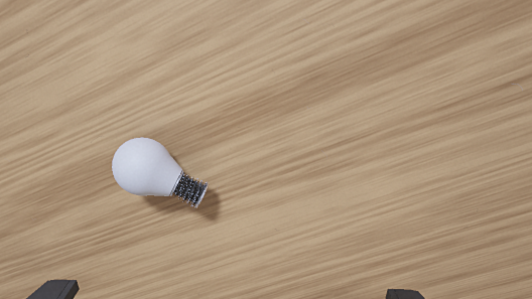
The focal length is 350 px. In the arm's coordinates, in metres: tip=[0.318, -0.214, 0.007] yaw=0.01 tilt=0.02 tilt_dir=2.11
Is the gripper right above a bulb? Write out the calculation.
Bulb: pixel (153, 172)
Where the gripper would land: (247, 165)
Error right in the image ≈ -0.047 m
Error up in the image ≈ 0.007 m
Image right, in the arm's axes = (cos(yaw), sin(yaw)) = (cos(0.01), sin(0.01)) = (1.000, 0.010)
Image up, in the arm's axes = (-sin(yaw), cos(yaw)) = (-0.010, 1.000)
Move = error right · image right + error up · image up = -0.047 · (1.000, 0.010) + 0.007 · (-0.010, 1.000) = (-0.047, 0.007) m
New position = tip + move = (0.318, -0.214) + (-0.047, 0.007) = (0.271, -0.207) m
Distance to move = √((-0.047)² + 0.007²) = 0.048 m
Lined up (within 0.02 m)? 0.048 ≥ 0.02, so no
